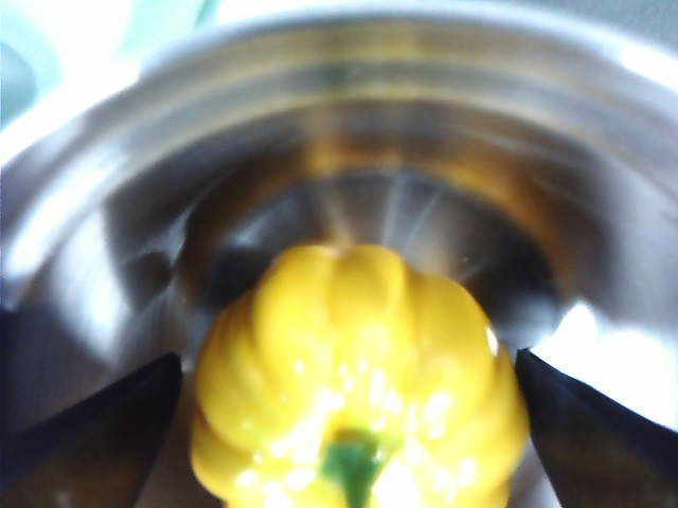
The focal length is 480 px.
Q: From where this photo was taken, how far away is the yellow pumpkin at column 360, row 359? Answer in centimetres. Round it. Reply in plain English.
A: I'd say 9 centimeters.
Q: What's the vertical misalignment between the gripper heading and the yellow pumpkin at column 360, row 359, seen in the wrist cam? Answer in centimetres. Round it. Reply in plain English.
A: Go 2 centimeters up.
